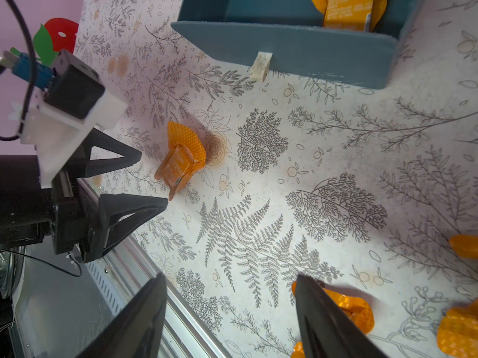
Centering the tool tip on the grey floral-print table cover at pixel x=345, y=176 calls for a sideways translation of four inches to the right.
The grey floral-print table cover at pixel x=345, y=176 is at a depth of seven inches.
